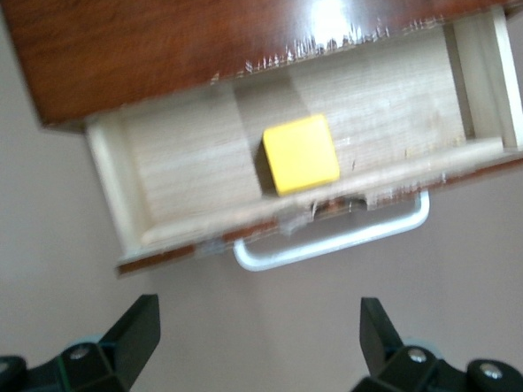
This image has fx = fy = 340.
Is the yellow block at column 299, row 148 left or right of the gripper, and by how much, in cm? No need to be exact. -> 2cm right, approximately.
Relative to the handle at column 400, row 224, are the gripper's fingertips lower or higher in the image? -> In the image, the gripper's fingertips appear lower than the handle at column 400, row 224.
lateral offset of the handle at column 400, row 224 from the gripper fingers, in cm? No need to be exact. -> About 11cm right, I think.
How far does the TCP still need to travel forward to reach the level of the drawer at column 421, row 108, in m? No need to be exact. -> 0.16m or so.
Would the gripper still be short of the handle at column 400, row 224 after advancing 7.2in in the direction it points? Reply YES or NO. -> NO.
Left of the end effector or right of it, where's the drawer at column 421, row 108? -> Looks like right.
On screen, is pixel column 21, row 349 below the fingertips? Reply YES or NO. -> YES.
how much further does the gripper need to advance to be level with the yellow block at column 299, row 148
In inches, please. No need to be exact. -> Roughly 4in ahead of the tips.
